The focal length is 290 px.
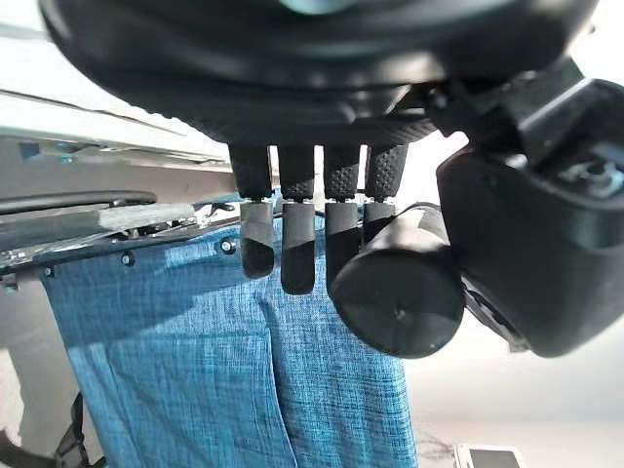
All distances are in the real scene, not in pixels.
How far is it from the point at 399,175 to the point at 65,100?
239 mm

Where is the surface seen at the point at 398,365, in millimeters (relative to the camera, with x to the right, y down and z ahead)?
(64, 105, 259)

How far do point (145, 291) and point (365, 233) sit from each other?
0.307 metres

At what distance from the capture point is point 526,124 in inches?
1.97

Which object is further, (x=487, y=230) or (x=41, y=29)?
(x=41, y=29)

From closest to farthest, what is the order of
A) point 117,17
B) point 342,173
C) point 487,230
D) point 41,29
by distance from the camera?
point 117,17
point 487,230
point 342,173
point 41,29

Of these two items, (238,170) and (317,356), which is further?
(317,356)

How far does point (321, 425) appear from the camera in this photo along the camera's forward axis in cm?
28.4

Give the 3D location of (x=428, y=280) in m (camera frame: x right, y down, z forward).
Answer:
(0.025, 0.008, 0.071)

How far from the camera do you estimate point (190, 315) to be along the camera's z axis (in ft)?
1.039

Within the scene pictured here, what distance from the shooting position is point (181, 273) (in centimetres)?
32.2

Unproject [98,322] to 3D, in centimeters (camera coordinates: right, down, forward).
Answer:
(-27.1, 9.2, 35.2)

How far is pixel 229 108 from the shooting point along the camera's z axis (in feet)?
0.198

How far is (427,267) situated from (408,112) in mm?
37

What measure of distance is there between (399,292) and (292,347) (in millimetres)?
231

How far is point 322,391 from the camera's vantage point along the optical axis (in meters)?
0.279

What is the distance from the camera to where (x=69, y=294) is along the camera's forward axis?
36.2cm

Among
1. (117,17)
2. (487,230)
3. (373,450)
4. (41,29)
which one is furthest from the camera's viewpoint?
(373,450)

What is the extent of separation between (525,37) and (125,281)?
397 mm

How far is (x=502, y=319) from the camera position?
71 millimetres

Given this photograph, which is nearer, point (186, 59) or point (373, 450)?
point (186, 59)

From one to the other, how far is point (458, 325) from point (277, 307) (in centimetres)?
23.4

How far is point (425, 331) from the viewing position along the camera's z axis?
0.242 ft
